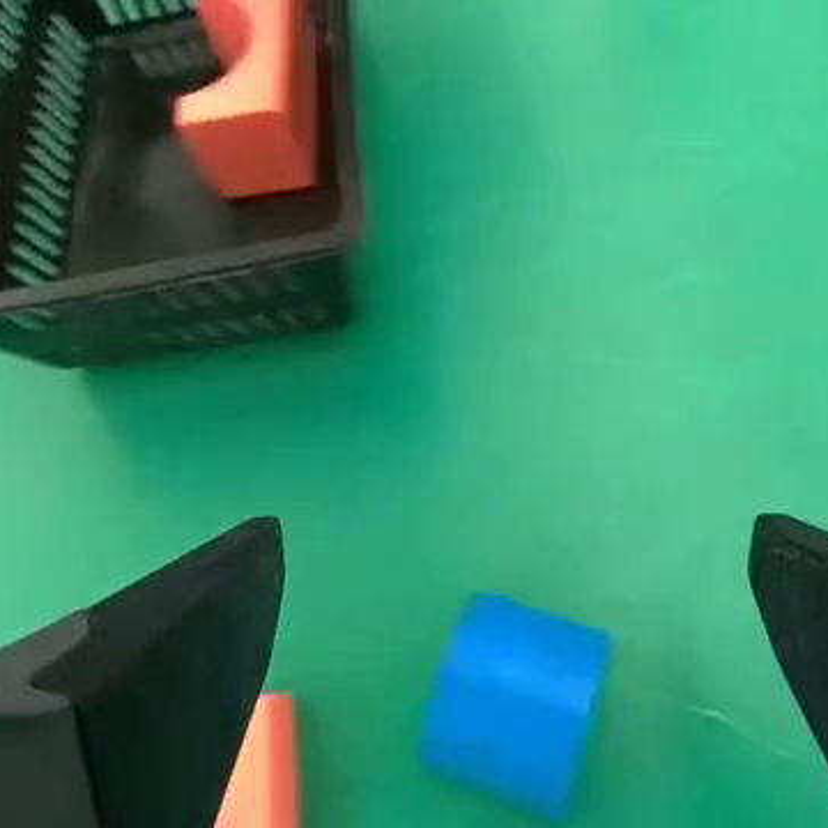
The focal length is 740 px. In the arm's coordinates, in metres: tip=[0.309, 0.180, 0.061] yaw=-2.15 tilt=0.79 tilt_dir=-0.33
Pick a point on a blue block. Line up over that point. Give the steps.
Blue block: pixel (514, 698)
Going straight down, the gripper lands at: (556, 607)
Gap right in the picture ≈ -0.006 m
Gap up in the picture ≈ -0.020 m
Picture right, in the arm's axes = (cos(yaw), sin(yaw)) = (cos(-2.15), sin(-2.15)) = (-0.547, -0.837)
Picture up, in the arm's axes = (-sin(yaw), cos(yaw)) = (0.837, -0.547)
Move = gap right × picture right + gap up × picture up = -0.006 × (-0.547, -0.837) + (-0.020) × (0.837, -0.547) = (-0.013, 0.016) m
New position = tip + move = (0.309, 0.180) + (-0.013, 0.016) = (0.296, 0.196) m
Distance to move = √((-0.013)² + 0.016²) = 0.021 m
Already lined up (within 0.02 m)? 0.021 ≥ 0.02, so no
